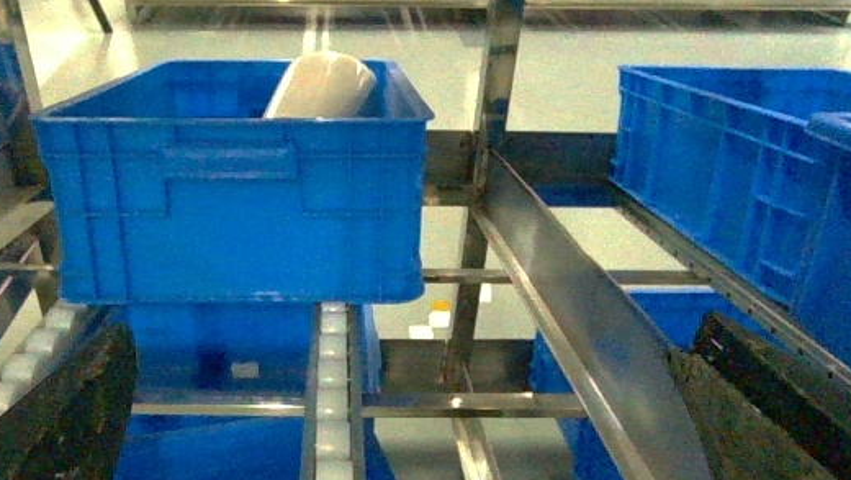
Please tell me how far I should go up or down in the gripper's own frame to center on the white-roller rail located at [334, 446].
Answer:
28.6 cm down.
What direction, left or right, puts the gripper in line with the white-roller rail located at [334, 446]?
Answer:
Left.
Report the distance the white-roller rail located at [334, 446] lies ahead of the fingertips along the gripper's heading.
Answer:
21.3 cm.
